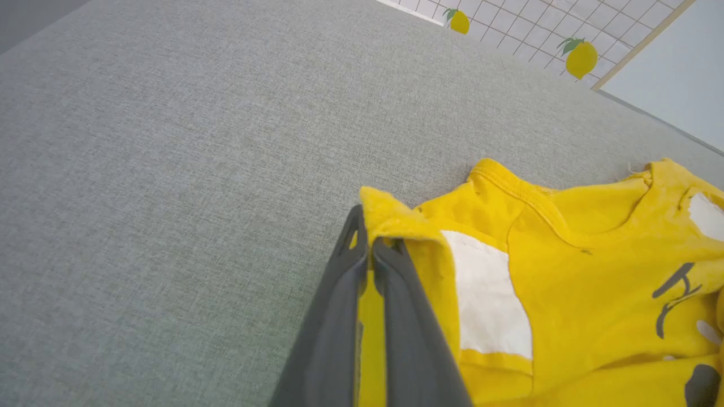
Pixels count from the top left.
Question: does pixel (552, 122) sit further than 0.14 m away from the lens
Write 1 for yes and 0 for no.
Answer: 1

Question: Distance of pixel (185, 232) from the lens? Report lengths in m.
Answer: around 0.142 m

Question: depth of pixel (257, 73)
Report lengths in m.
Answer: around 0.203 m

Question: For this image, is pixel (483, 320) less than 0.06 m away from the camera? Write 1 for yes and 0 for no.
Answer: 0

